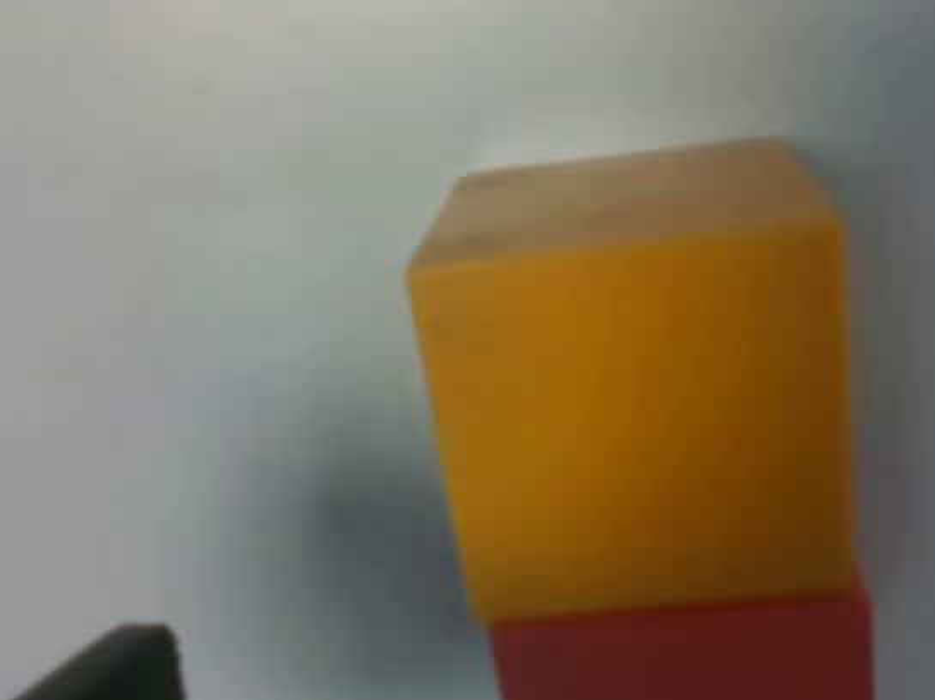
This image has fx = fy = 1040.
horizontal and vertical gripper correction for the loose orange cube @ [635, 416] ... 1 cm to the right; 3 cm up.
